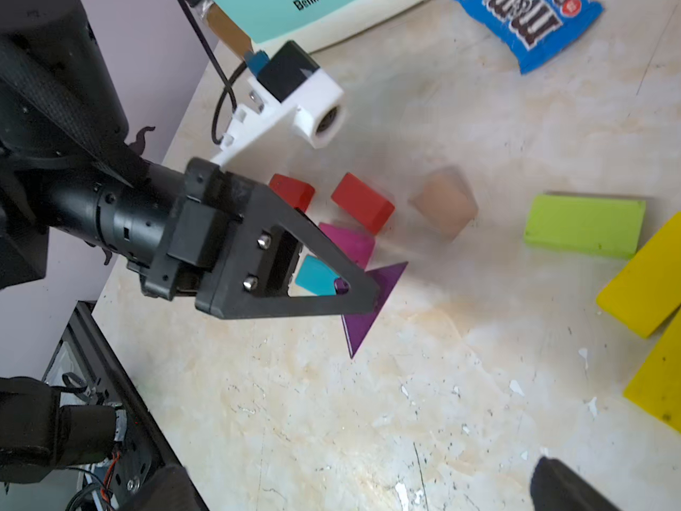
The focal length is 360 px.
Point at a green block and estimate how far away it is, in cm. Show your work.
Pixel: (587, 224)
Edges: (580, 251), (588, 197)
Apparent size = √((588 - 580)² + (251 - 197)²) = 55 px
Real size ≈ 3.3 cm
Depth = focal length × real size / apparent size = 360 × 3.3 / 55 = 21.6 cm
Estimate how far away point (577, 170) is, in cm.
24.3
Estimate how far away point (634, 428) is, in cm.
19.2
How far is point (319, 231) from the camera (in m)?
0.18
